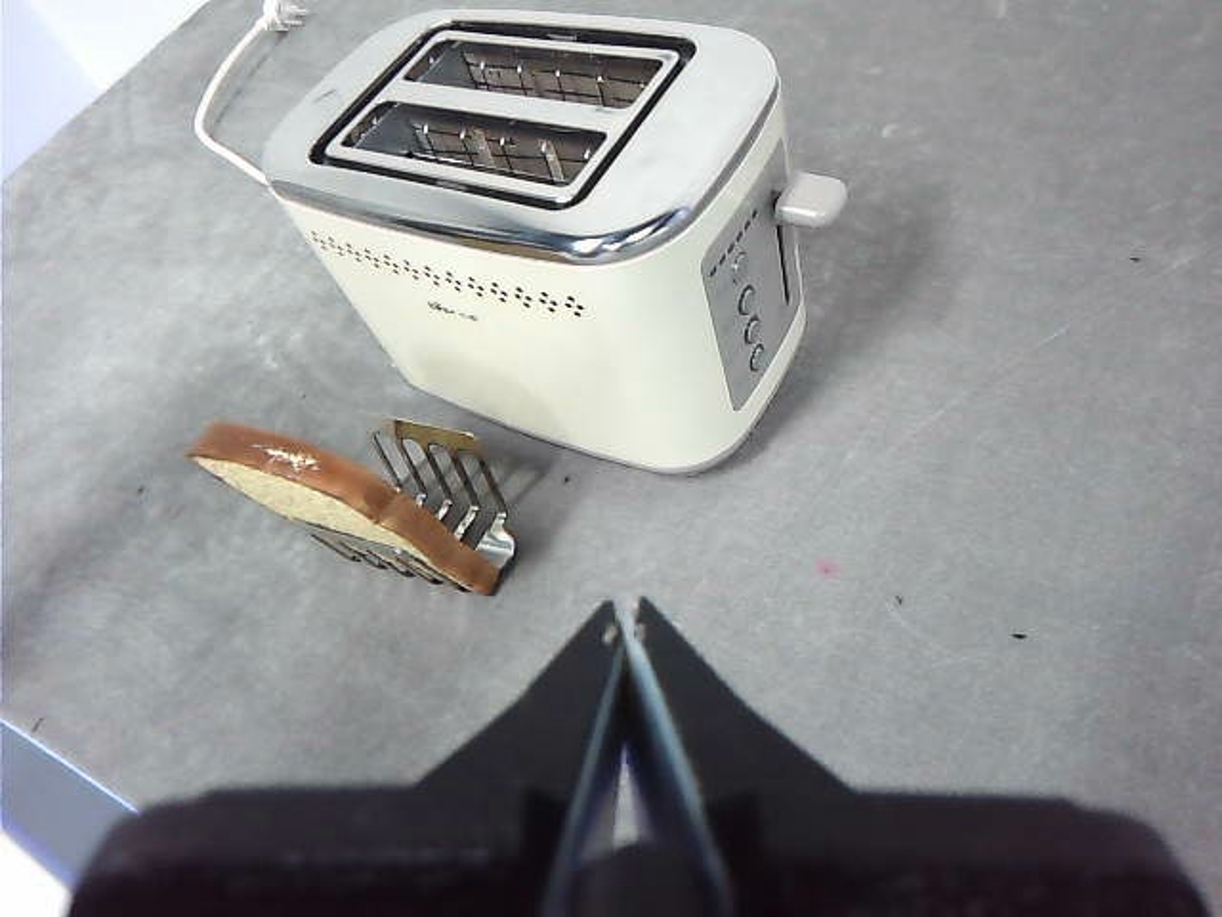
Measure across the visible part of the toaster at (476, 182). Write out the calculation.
Physical span ~ 28.2 cm
Opposite edges: (282, 119), (803, 288)
Span in the image = sqrt((803 - 282)**2 + (288 - 119)**2) = 548 px
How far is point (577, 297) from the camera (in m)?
0.359
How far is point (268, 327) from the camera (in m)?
0.647
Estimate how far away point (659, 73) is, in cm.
38.2
